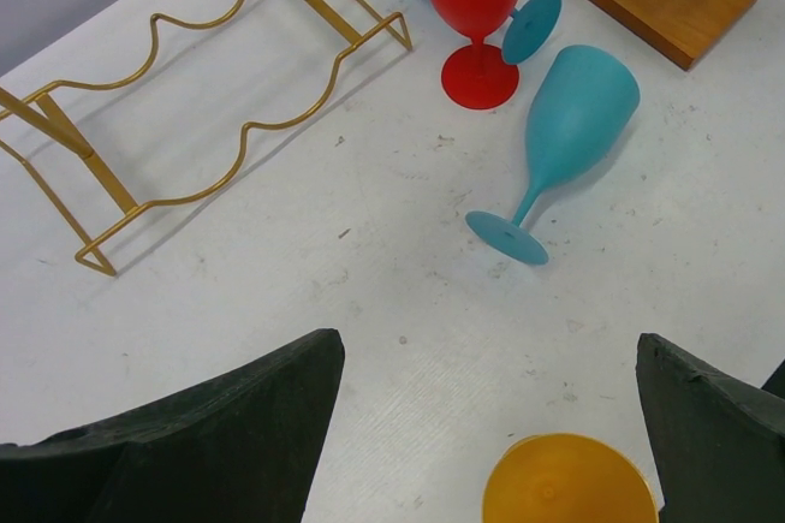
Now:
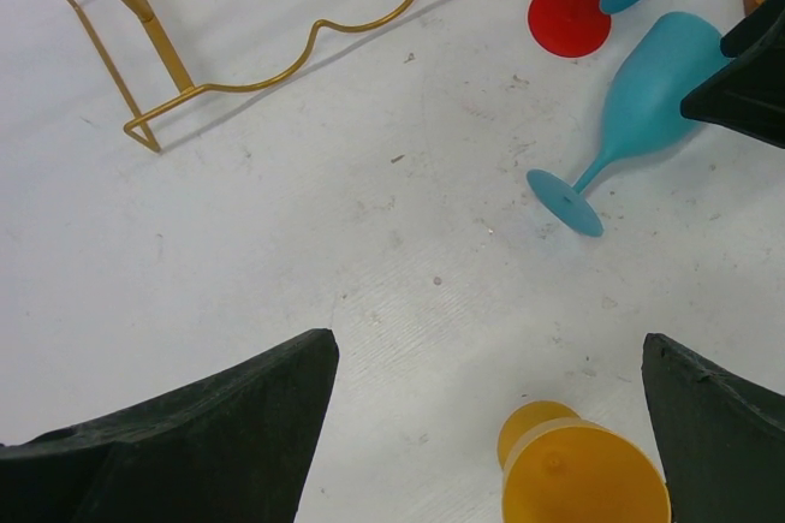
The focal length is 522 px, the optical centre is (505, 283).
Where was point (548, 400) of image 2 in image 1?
[536, 435]
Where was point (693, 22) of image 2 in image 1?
[587, 51]
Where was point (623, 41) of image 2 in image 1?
[532, 84]
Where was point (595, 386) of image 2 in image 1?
[579, 410]
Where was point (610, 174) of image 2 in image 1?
[548, 205]
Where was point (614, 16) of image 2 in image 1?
[520, 65]
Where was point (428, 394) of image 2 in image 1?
[414, 455]
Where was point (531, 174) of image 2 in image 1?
[469, 217]
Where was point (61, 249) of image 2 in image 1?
[28, 389]
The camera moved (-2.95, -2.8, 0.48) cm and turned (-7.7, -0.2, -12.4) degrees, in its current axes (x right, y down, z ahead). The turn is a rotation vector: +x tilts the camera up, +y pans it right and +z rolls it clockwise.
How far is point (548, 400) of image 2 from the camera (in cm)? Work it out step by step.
Same point in image 1: (536, 435)
Lens distortion: small
With the camera's turn undone = (536, 435) rotated by (7.7, 0.2, 12.4) degrees = (512, 365)
Disparity in x = 512 - 548 = -36 px
Pixels from centre = 512 - 505 = 7 px
Depth = (focal length × move right - pixels from centre × move ahead) / disparity = (522 × (-2.95) - 7 × 0.48) / (-36) = (-1539.9 - 3.36) / (-36) = -1543.26 / (-36) = 42.9 cm
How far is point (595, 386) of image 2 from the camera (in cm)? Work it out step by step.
Same point in image 1: (579, 410)
Lens distortion: small
With the camera's turn undone = (579, 410) rotated by (7.7, 0.2, 12.4) degrees = (558, 351)
Disparity in x = 558 - 595 = -37 px
Pixels from centre = 558 - 505 = 53 px
Depth = (focal length × move right - pixels from centre × move ahead) / disparity = (522 × (-2.95) - 53 × 0.48) / (-37) = (-1539.9 - 25.44) / (-37) = -1565.34 / (-37) = 42.3 cm
